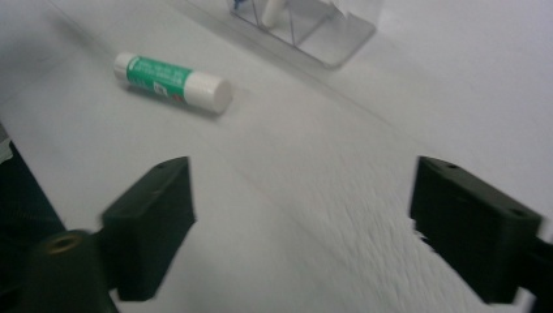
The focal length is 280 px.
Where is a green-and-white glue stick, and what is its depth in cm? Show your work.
Position in the image: (196, 88)
Endpoints: (168, 96), (177, 66)
Size in pixels = √((177 − 168)² + (96 − 66)²) = 31 px
Real size ≈ 2.3 cm
Depth = focal length × real size / size in pixels = 280 × 2.3 / 31 = 20.8 cm
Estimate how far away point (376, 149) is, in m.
0.187
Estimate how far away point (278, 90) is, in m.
0.218
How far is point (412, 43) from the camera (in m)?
0.220
